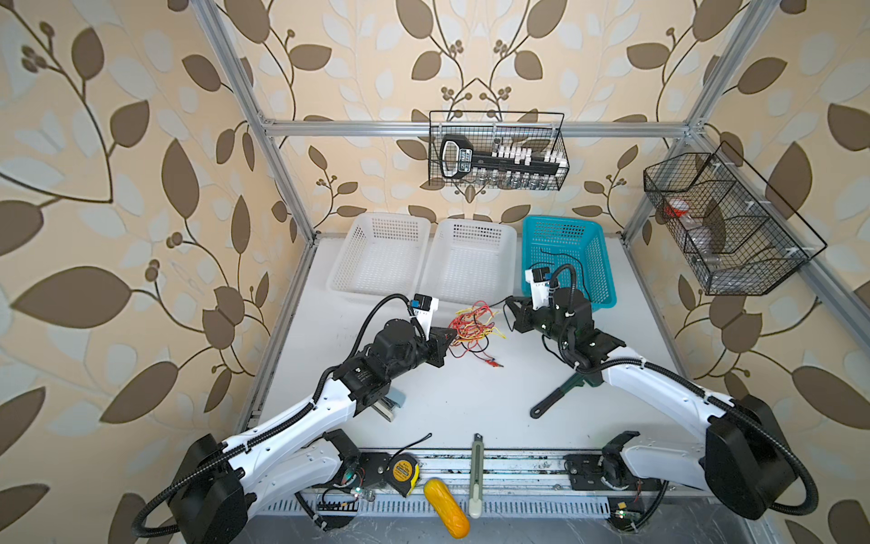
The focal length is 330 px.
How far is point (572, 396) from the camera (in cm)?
85.7
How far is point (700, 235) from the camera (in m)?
0.80
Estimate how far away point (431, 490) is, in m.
0.69
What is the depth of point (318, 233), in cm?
127.2
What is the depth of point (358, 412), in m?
0.57
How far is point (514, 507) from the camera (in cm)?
71.1
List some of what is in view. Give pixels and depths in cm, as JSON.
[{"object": "white utility knife", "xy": [477, 446], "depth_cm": 77.9}, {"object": "aluminium frame", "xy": [404, 480], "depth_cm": 71.2}, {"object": "yellow black tape measure", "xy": [402, 471], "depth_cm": 72.4}, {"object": "black socket tool set", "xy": [459, 158], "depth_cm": 85.5}, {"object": "green black pipe wrench", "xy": [571, 384], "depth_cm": 86.5}, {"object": "yellow corn cob toy", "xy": [445, 505], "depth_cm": 68.1}]
